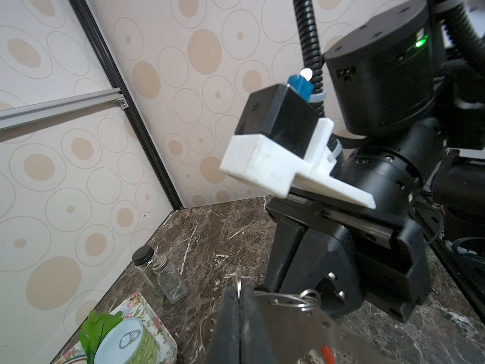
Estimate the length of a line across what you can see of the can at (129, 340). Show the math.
Physical span ≈ 8.1 cm
Edges: (102, 340), (155, 340)
Span in pixels = 155 - 102 = 53 px
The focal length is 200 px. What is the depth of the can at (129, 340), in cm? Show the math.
Distance = focal length × physical span / span in pixels = 200 × 8.1 / 53 = 30.6 cm
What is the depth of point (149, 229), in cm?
73.4
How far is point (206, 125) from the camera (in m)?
0.686
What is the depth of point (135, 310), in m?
0.441
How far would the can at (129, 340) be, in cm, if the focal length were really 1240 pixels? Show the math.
Distance = focal length × physical span / span in pixels = 1240 × 8.1 / 53 = 189.5 cm
